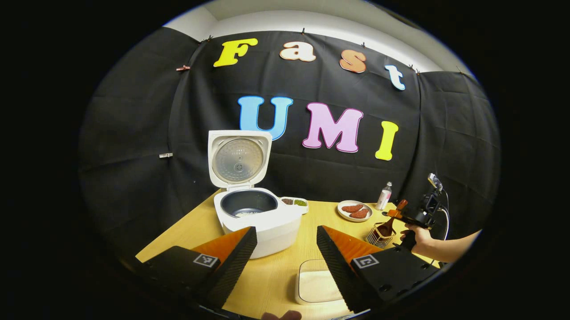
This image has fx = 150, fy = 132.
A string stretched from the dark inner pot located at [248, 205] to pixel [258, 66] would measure 36.2 in.
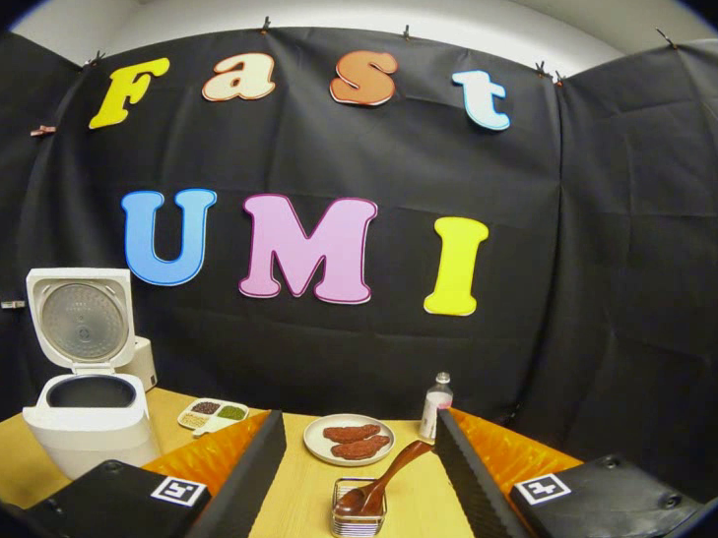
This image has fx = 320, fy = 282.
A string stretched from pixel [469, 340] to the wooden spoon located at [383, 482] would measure 23.7 in.
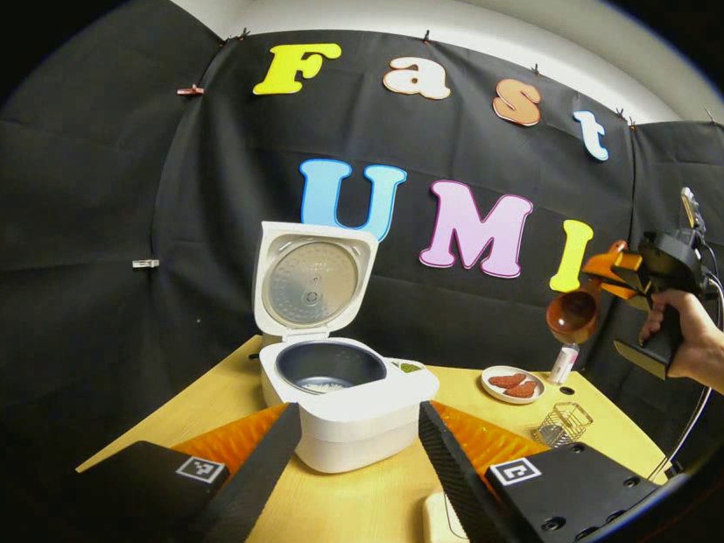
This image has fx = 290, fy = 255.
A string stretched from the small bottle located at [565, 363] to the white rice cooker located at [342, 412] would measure 29.6 in.
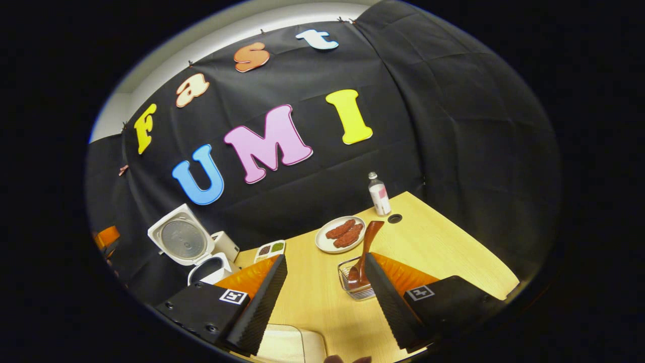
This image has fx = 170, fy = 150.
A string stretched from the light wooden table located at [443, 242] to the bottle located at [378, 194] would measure 11.7 in.
